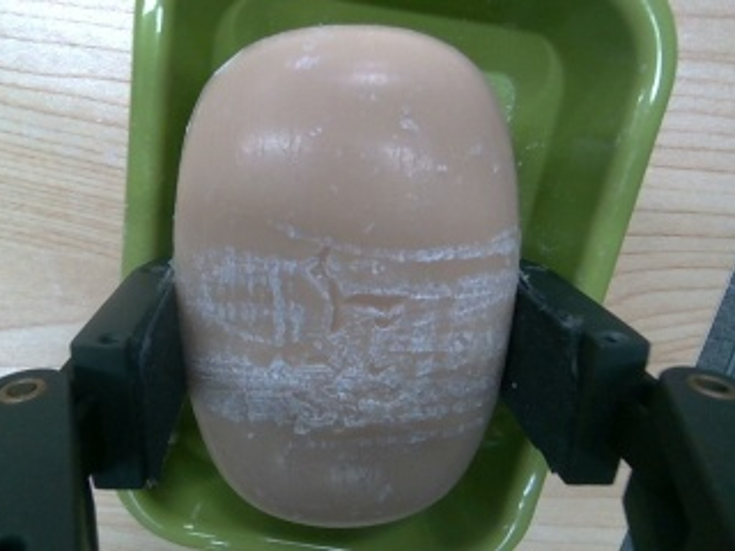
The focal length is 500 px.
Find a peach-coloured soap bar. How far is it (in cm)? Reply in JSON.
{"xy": [345, 262], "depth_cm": 7.0}
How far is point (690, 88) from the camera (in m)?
0.118
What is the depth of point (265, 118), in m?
0.068
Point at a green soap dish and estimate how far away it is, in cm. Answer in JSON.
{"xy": [630, 138], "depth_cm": 8.6}
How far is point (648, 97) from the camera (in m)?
0.085
